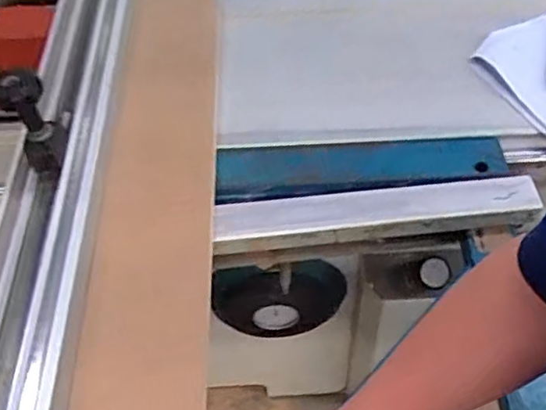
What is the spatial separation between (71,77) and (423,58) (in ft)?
1.721

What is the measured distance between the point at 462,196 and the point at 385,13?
0.363m

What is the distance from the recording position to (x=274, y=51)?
2.952 ft

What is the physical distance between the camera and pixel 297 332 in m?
1.094

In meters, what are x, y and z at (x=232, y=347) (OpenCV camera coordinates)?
(-0.077, 0.270, 1.169)

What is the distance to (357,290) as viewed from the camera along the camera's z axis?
3.515 ft

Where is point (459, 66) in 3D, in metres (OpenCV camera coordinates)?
(0.288, -0.213, 0.950)

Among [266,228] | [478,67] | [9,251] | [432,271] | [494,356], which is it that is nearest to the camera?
[494,356]

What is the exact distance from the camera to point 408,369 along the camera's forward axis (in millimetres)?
433

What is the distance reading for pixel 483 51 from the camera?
2.734 ft

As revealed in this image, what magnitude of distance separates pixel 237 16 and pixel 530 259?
2.065ft

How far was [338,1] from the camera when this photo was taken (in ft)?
3.108

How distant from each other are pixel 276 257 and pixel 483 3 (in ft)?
1.814

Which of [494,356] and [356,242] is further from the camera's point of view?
[356,242]

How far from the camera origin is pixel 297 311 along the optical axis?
3.409 ft

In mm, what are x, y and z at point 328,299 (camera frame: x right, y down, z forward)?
(96, 162, 1057)

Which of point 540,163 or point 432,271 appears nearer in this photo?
point 540,163

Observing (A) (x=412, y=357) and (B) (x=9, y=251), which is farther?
(B) (x=9, y=251)

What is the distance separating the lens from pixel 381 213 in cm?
68.8

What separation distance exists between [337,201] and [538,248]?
0.325 meters

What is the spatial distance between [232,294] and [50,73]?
0.621m

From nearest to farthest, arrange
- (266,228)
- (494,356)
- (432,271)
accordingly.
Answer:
(494,356) → (266,228) → (432,271)

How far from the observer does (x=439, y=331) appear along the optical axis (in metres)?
0.427
